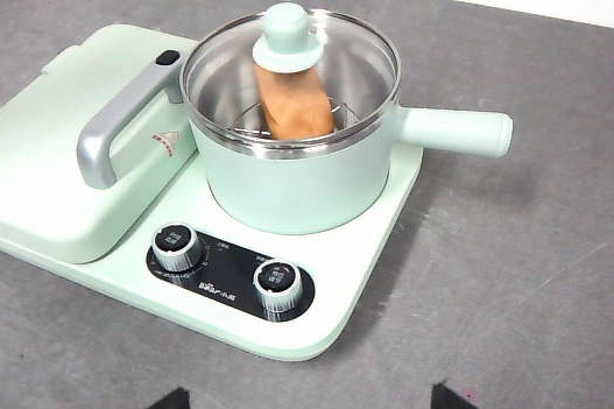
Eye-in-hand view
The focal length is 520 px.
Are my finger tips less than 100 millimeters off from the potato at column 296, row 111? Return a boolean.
False
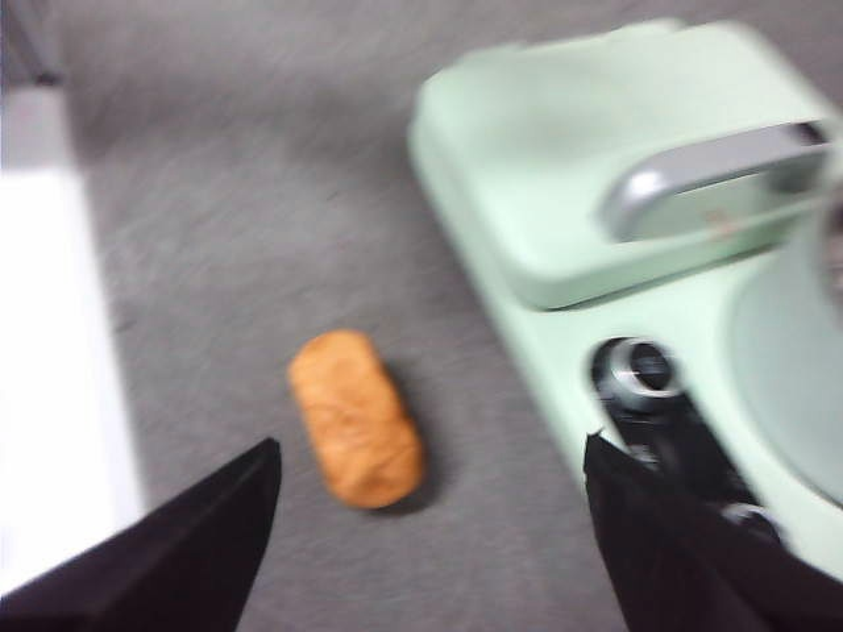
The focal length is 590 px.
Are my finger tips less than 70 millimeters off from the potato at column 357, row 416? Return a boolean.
False
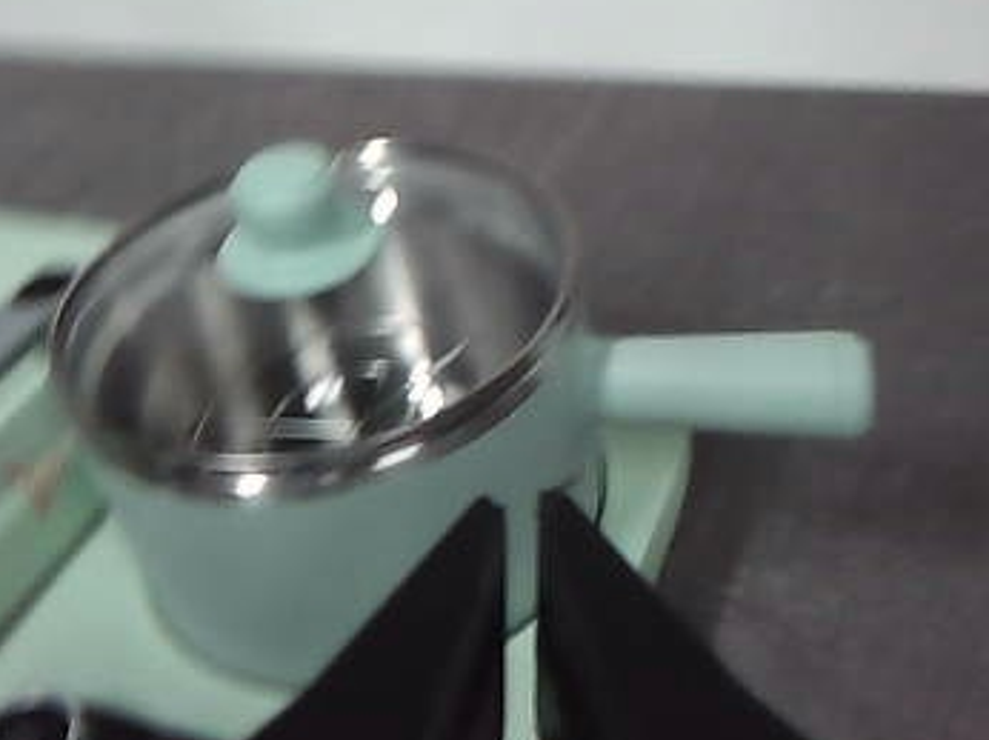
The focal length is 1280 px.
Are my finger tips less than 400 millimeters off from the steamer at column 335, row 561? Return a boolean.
True
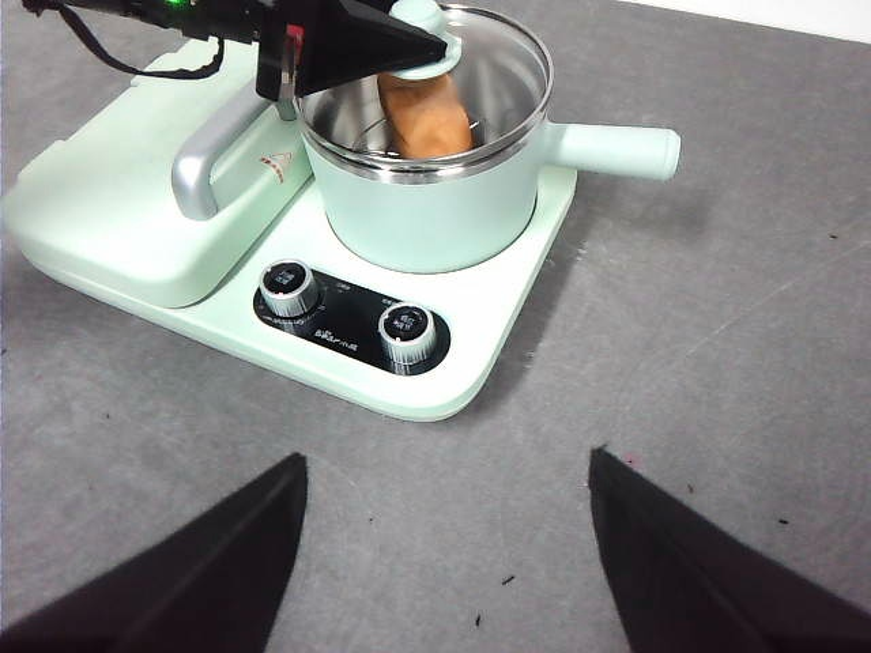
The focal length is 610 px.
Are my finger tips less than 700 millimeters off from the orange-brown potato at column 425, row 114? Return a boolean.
True
